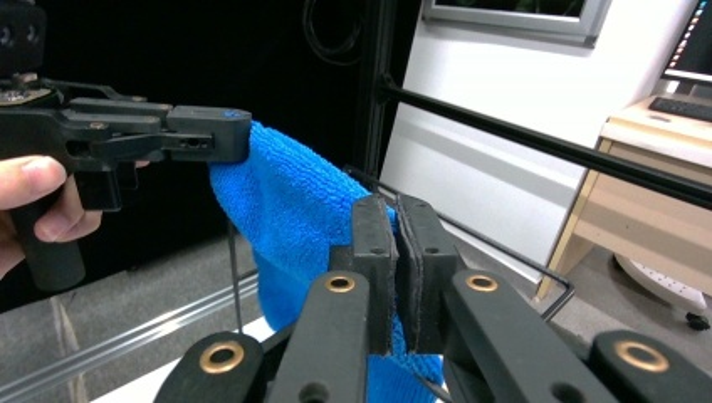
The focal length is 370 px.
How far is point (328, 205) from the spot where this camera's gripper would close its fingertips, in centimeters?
2.6

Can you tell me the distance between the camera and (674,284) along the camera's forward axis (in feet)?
4.546

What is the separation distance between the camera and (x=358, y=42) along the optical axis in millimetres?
1354

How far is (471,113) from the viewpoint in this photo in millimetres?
1089

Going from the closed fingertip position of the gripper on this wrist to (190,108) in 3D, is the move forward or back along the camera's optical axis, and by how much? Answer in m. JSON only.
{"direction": "forward", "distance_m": 0.082}

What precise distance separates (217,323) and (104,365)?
1.125ft

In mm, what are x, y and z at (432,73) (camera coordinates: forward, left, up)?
(1450, -307, 511)

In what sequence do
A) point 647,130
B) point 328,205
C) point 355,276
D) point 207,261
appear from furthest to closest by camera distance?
point 207,261 > point 647,130 > point 328,205 > point 355,276

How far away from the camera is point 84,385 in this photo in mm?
1074

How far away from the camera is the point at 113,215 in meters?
1.205

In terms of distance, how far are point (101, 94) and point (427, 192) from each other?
1.546 meters

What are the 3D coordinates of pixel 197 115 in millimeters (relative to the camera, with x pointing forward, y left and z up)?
(184, 80, 44)

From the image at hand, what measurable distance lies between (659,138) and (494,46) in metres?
0.564

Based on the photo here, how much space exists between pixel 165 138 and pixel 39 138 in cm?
4.8

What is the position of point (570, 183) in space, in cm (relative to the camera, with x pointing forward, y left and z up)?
(120.4, -71.2, 5.8)

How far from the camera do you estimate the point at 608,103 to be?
1051mm

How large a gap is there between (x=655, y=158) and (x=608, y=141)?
12.5 centimetres

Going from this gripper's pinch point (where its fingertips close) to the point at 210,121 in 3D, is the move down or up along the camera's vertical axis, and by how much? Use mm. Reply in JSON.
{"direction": "up", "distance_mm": 46}

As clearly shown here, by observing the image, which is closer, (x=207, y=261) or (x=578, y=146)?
(x=578, y=146)

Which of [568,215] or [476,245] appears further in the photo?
[476,245]

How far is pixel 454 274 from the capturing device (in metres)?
0.078

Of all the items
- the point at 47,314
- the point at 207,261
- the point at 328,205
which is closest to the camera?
the point at 328,205

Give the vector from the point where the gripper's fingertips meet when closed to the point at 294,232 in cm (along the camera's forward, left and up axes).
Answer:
(3.4, 3.3, -0.6)

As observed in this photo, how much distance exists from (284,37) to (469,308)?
132.6 cm

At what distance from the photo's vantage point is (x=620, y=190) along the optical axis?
1130 millimetres

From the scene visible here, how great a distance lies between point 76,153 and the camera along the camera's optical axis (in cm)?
16.1

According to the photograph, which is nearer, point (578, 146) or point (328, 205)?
point (328, 205)
